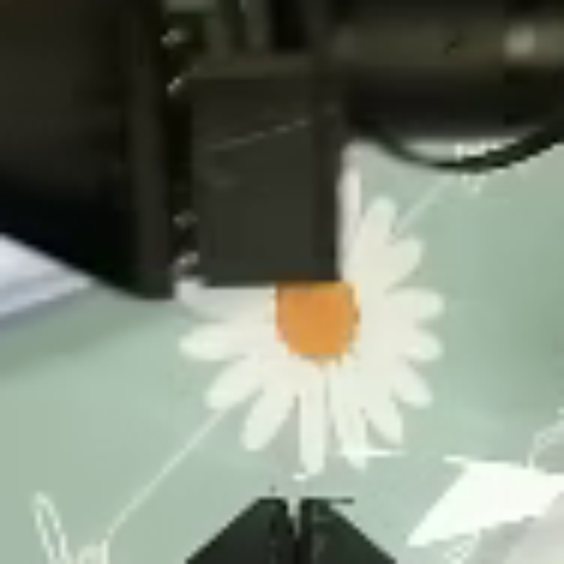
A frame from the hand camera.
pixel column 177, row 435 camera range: 494 millimetres.
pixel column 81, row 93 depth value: 245 millimetres.
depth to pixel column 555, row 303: 605 millimetres.
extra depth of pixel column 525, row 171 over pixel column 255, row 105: 366 millimetres.
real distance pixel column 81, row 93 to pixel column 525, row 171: 388 millimetres.
